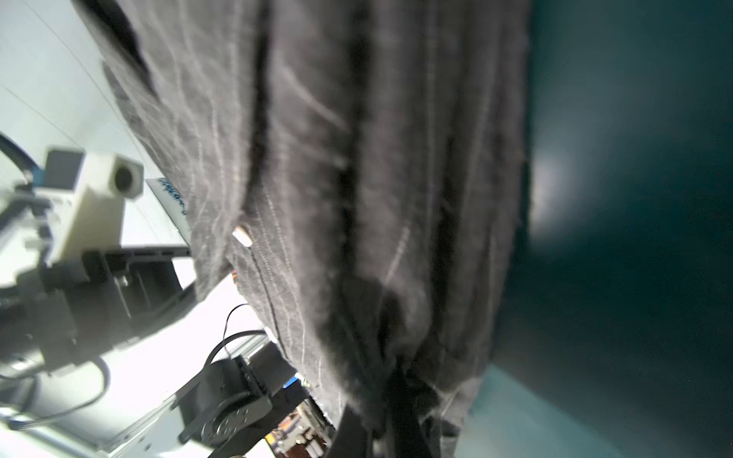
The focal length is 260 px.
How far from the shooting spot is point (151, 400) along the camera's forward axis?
631 mm

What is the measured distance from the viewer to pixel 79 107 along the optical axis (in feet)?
1.244

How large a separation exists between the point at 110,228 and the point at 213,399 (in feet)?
0.751

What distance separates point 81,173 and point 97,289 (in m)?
0.083

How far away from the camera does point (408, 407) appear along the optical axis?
7.1 centimetres

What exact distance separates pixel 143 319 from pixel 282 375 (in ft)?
0.765

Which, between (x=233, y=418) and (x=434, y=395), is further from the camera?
(x=233, y=418)

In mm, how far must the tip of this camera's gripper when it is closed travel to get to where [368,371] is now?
21

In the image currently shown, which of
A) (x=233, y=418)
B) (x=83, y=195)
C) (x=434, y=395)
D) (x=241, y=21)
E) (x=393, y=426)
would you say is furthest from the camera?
(x=233, y=418)

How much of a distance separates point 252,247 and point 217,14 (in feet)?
0.240

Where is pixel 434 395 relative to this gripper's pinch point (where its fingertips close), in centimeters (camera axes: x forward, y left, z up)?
(-0.7, -2.2, -0.5)

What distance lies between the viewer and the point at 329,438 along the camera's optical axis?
223.6 centimetres

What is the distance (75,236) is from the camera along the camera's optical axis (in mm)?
174

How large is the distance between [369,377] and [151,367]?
0.775 meters

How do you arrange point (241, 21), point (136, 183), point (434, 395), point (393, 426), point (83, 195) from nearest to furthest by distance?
point (241, 21), point (393, 426), point (434, 395), point (83, 195), point (136, 183)

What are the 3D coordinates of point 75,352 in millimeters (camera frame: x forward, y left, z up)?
(165, 190, -78)

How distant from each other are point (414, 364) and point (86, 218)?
24.2 centimetres

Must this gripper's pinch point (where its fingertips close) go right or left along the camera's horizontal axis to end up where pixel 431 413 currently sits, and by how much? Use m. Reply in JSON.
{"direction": "right", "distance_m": 0.022}

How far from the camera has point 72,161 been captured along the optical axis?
0.187 meters

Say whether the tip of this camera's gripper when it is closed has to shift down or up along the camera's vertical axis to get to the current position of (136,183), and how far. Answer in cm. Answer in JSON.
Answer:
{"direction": "up", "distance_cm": 8.3}

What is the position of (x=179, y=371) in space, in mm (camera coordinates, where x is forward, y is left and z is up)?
(639, 477, -348)

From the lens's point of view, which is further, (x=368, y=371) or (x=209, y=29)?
(x=368, y=371)

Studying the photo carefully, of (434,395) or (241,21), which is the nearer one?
(241,21)

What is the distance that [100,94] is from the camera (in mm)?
385

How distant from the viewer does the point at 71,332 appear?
0.163 m

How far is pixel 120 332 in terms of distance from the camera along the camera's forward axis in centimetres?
17.8

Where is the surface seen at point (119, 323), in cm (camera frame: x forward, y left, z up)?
(17.8, 17.4, -6.6)
